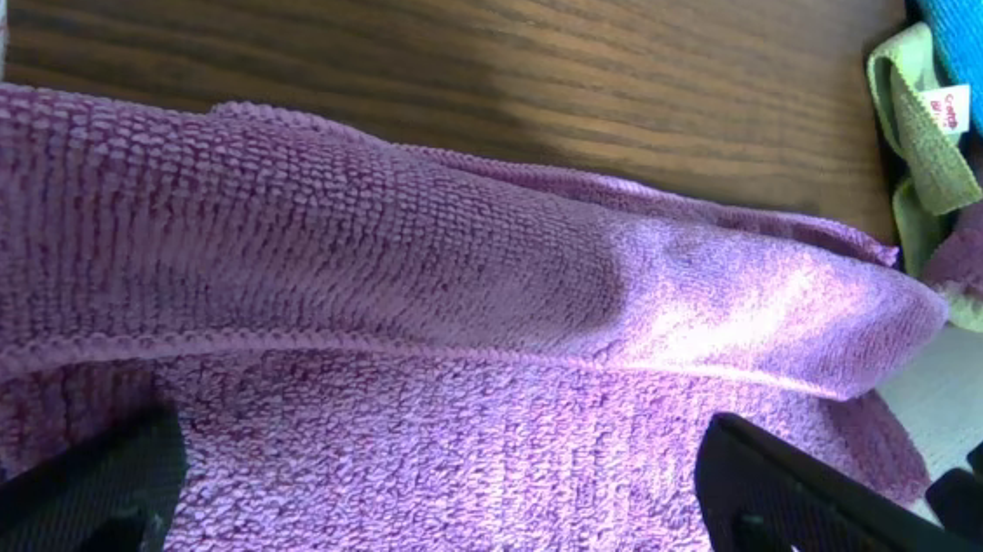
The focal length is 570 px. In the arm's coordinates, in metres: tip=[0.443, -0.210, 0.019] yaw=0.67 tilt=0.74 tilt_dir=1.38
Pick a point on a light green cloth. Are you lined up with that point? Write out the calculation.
Light green cloth: at (938, 188)
Where the gripper would land if it went straight down: (364, 406)
Error right in the picture ~ 0.271 m
Error up in the picture ~ 0.059 m
Picture right, in the arm's axes = (cos(yaw), sin(yaw)) = (cos(0.67), sin(0.67)) = (0.784, 0.621)
Picture up, in the arm's axes = (-sin(yaw), cos(yaw)) = (-0.621, 0.784)
Move = error right * picture right + error up * picture up = 0.271 * (0.784, 0.621) + 0.059 * (-0.621, 0.784) = (0.176, 0.215) m
Goal = tip + move = (0.443, -0.210) + (0.176, 0.215) = (0.619, 0.005) m
Distance to move = sqrt(0.176**2 + 0.215**2) = 0.278 m
Lined up (within 0.02 m)? 0.278 >= 0.02, so no
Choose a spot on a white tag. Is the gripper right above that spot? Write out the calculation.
White tag: at (945, 100)
Where the gripper would land if it went straight down: (364, 406)
Error right in the picture ~ 0.280 m
Error up in the picture ~ 0.100 m
Picture right, in the arm's axes = (cos(yaw), sin(yaw)) = (cos(0.67), sin(0.67)) = (0.784, 0.621)
Picture up, in the arm's axes = (-sin(yaw), cos(yaw)) = (-0.621, 0.784)
Move = error right * picture right + error up * picture up = 0.280 * (0.784, 0.621) + 0.100 * (-0.621, 0.784) = (0.157, 0.252) m
Goal = tip + move = (0.443, -0.210) + (0.157, 0.252) = (0.600, 0.042) m
Distance to move = sqrt(0.157**2 + 0.252**2) = 0.297 m
Lined up (within 0.02 m)? 0.297 >= 0.02, so no
